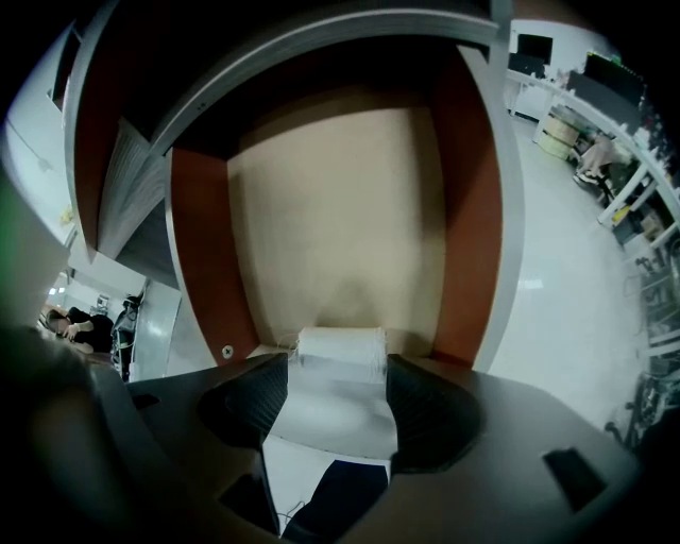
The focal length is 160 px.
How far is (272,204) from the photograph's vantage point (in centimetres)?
10.6

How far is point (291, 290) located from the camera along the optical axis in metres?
0.12

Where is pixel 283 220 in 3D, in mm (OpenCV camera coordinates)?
(-39, -38, 108)

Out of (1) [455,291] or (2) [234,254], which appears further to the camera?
(2) [234,254]

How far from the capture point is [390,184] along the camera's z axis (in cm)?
9.0

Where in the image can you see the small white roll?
(340,356)

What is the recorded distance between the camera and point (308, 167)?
0.10 metres

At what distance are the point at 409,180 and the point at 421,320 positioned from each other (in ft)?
0.32

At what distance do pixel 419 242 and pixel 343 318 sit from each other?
77mm

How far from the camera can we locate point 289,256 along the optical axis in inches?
4.50

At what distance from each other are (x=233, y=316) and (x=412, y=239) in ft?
0.48

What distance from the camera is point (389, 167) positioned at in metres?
0.09

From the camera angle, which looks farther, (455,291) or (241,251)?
(241,251)

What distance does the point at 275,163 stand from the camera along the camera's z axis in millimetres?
97

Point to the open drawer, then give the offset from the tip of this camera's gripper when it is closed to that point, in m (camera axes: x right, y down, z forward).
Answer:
[340, 214], offset (0.009, -0.092, -0.006)

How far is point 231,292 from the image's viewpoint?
4.55 inches

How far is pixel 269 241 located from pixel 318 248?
3.9 centimetres

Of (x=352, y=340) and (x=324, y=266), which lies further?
(x=324, y=266)

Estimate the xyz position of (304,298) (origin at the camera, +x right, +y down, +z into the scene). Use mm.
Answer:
(-26, 19, 121)
